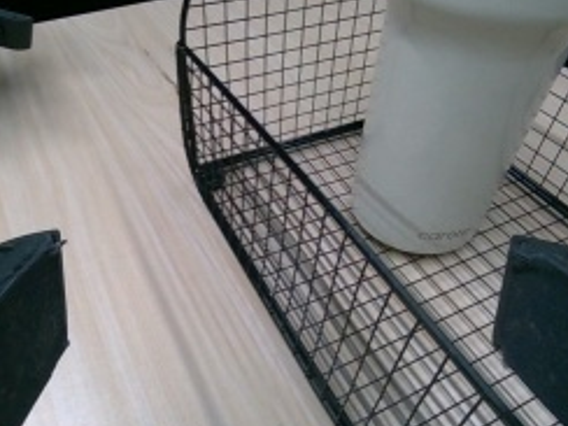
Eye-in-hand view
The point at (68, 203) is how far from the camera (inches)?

Approximately 12.6 inches.

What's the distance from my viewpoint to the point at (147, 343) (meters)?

Approximately 0.252 meters.

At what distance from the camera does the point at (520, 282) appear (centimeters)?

Approximately 9.2 centimeters.

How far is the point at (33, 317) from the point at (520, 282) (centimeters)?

Approximately 8.2 centimeters.

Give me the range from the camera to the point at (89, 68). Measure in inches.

Approximately 17.7 inches.

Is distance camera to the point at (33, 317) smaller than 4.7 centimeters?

No.

